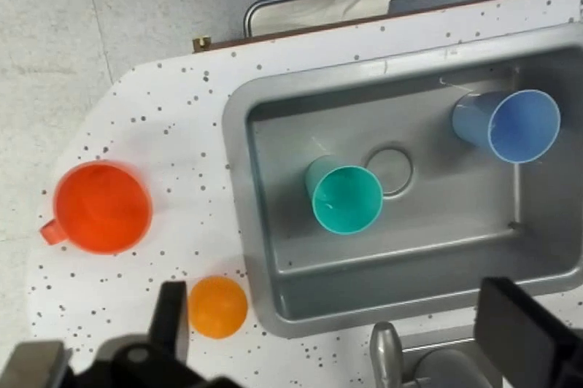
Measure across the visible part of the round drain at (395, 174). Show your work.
True size ≈ 3.6 cm
Edge pixels: (380, 150), (404, 188)
Size in pixels = √((404 − 380)² + (188 − 150)²) = 45 px
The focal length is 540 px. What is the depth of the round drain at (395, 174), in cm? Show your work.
Distance from the camera = focal length × true size / size in pixels = 540 × 3.6 / 45 = 43.2 cm
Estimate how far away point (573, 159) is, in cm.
36.1
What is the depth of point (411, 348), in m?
0.379
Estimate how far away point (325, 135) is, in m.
0.404
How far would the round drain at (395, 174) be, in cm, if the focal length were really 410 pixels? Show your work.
Distance from the camera = focal length × true size / size in pixels = 410 × 3.6 / 45 = 32.8 cm
